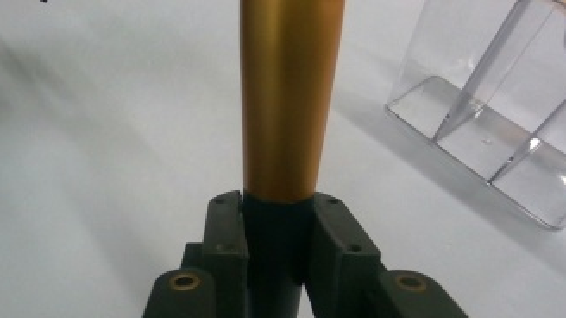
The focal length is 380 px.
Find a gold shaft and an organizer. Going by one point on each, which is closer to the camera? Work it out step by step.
Gold shaft: pixel (290, 28), depth ~ 6.4 cm
Organizer: pixel (497, 92), depth ~ 19.1 cm
Comparison: 6.4 < 19.1
Closer: gold shaft
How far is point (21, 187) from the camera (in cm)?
24.0
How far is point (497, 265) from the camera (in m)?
0.201
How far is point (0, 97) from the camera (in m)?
0.284
